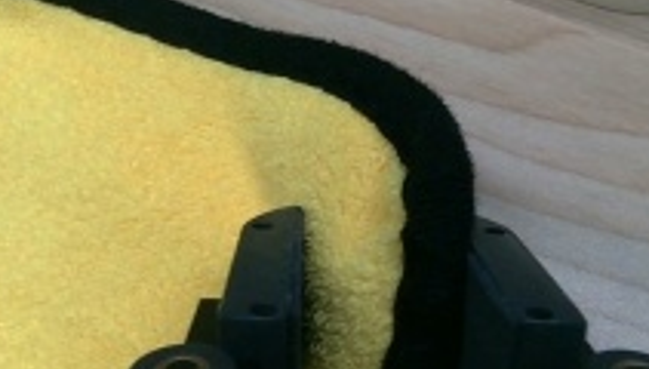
Which has the larger distance to the camera, the surface at (601,253) or the surface at (50,361)? Answer in JSON. Answer: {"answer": "surface at (601,253)"}
What is the true 3D distance from the surface at (601,253) to the surface at (619,41), in millimetres? Answer in JSON. Answer: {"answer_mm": 51}
Quick check: how far is the surface at (161,189) from the surface at (50,361), in millimetres? Answer in JSON. Answer: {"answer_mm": 31}
How far off is the surface at (161,189) from whoever took this picture, in millimetres? Answer in JSON. Answer: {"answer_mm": 108}
Tell which is farther away: the surface at (545,238) or the surface at (619,41). Answer in JSON. Answer: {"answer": "surface at (619,41)"}
What's the length of the vector from the surface at (176,75) to the surface at (284,99), in millimetres? Answer in JSON. Answer: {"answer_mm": 22}
